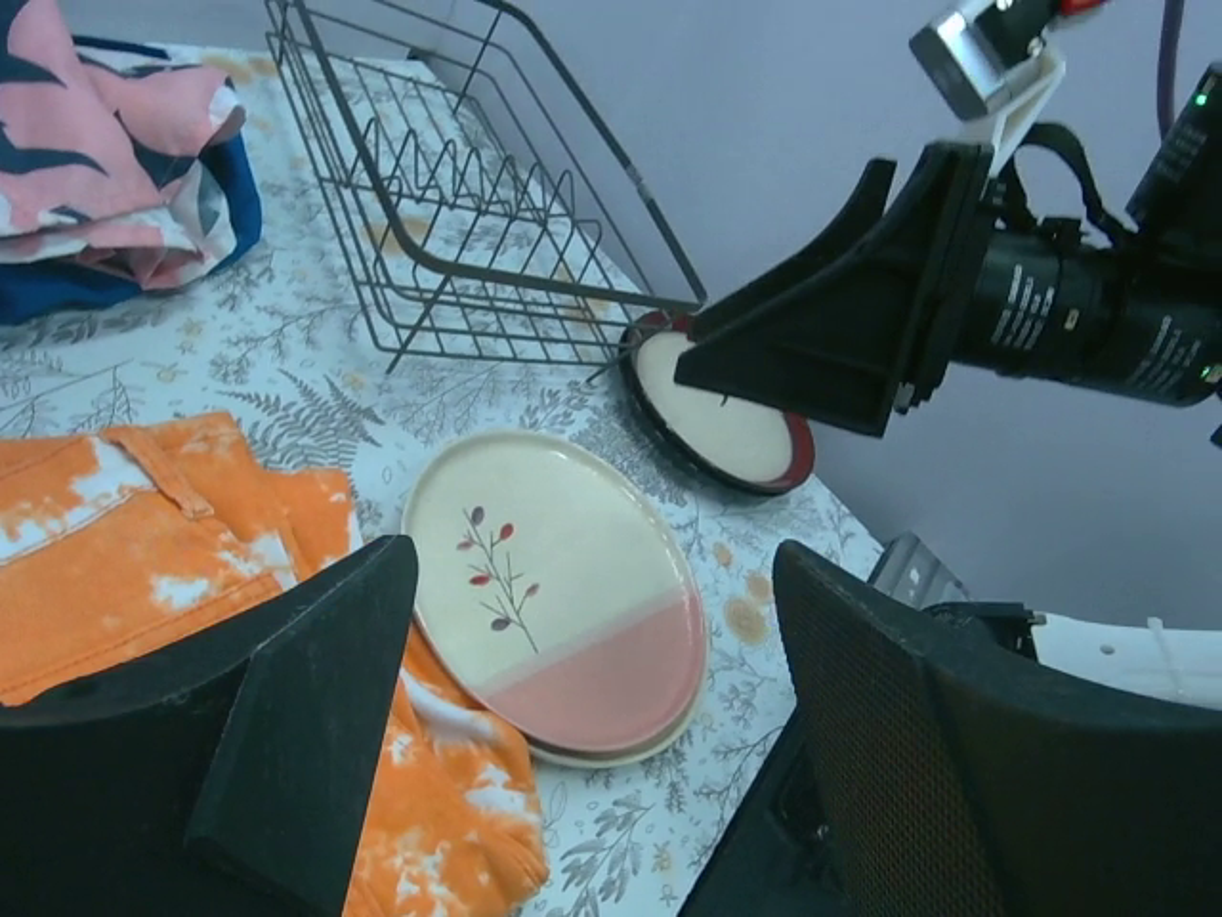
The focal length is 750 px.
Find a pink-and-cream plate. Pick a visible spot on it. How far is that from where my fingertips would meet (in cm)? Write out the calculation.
Where the fingertips would meet: at (589, 556), depth ≈ 14.9 cm
Pink-and-cream plate: at (554, 593), depth ≈ 44.3 cm
Ahead = object depth - fingertip depth = 44.3 - 14.9 = 29.4 cm
Right of the fingertips ≈ -2.3 cm
Down from the fingertips ≈ 5.7 cm
Distance = √(ahead² + right² + down²) = √(29.4² + (-2.3)² + 5.7²) = 30.0 cm
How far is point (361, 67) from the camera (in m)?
0.732
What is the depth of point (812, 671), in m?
0.121
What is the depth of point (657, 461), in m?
0.605
